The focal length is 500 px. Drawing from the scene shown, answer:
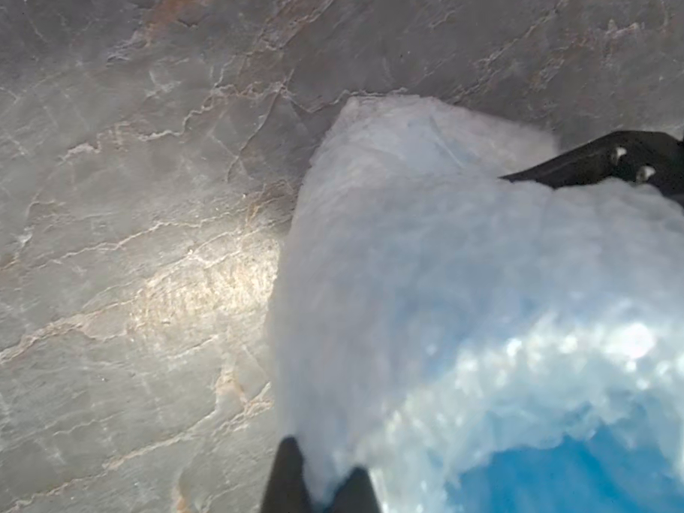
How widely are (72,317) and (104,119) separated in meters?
0.084

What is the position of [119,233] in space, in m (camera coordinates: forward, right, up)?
(0.214, -0.097, 0.010)

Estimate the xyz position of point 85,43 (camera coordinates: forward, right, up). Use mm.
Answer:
(184, -102, 79)

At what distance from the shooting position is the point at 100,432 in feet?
0.802

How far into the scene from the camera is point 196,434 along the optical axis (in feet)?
0.850

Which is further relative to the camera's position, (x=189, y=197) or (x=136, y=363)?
(x=136, y=363)

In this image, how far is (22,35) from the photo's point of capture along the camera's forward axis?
0.579ft

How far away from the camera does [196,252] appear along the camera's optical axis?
226 millimetres

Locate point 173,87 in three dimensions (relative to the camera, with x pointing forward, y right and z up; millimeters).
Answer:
(199, -71, 66)

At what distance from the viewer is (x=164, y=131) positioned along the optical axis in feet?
0.670

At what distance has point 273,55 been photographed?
0.206 metres

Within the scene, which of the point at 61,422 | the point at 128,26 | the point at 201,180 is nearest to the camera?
the point at 128,26

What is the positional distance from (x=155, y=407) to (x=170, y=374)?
0.018 m

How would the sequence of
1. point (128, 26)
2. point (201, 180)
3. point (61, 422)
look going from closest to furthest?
point (128, 26)
point (201, 180)
point (61, 422)

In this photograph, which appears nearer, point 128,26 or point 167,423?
point 128,26

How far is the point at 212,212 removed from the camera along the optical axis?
222 mm

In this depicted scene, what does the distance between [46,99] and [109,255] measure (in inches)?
2.61

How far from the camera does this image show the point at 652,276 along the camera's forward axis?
79mm

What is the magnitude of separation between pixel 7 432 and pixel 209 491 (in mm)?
100

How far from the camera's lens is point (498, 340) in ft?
0.251

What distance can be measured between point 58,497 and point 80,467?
18mm

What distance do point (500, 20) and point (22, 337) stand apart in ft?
0.830
